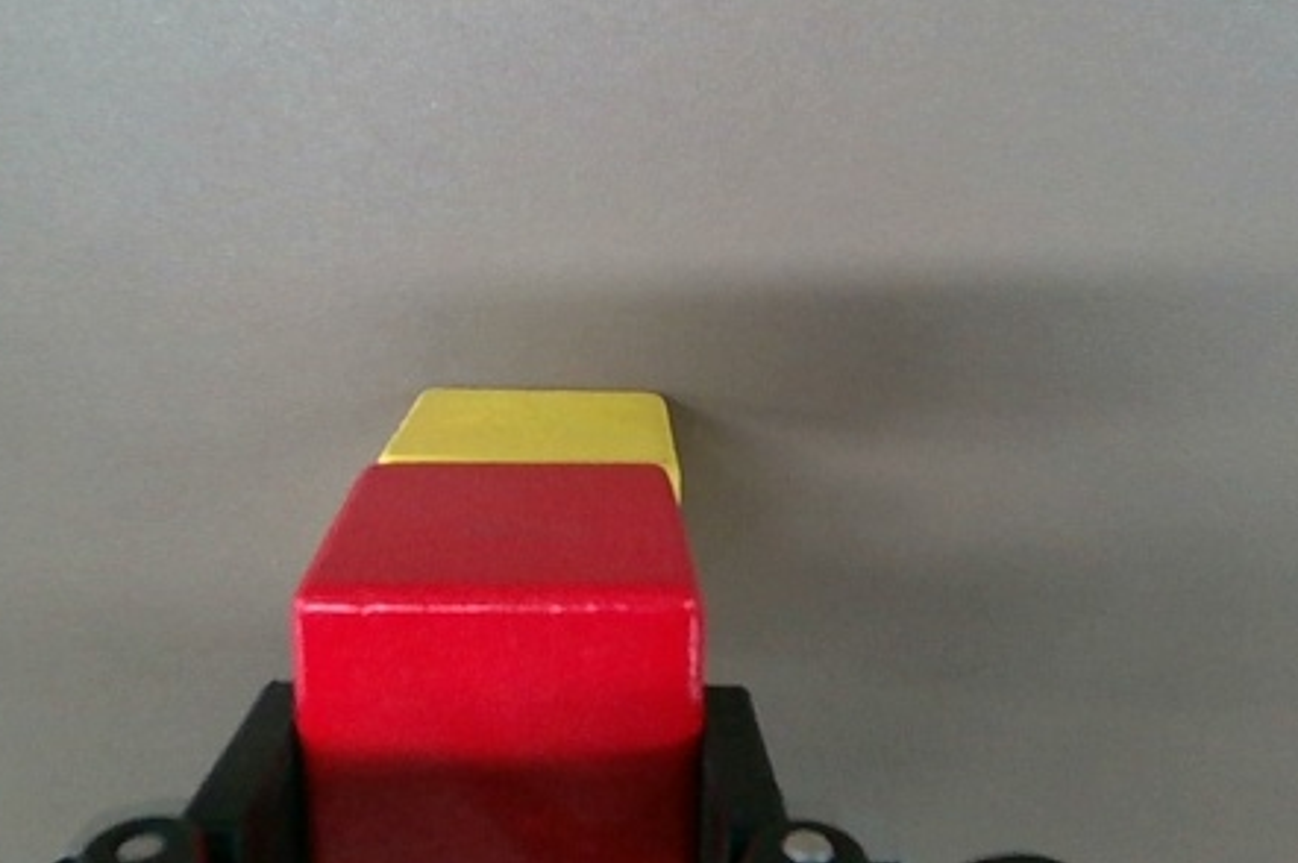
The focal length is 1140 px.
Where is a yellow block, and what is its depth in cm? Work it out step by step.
Pixel: (524, 427)
Endpoints: (409, 414), (674, 448)
Size in pixels = sqrt((674 - 409)^2 + (448 - 414)^2) = 267 px
Actual size: about 5.0 cm
Distance = focal length * actual size / size in pixels = 1140 * 5.0 / 267 = 21.3 cm
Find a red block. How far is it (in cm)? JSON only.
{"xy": [500, 609], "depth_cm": 13.7}
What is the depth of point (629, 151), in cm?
22.3
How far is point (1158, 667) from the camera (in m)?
0.241
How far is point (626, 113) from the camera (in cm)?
22.2
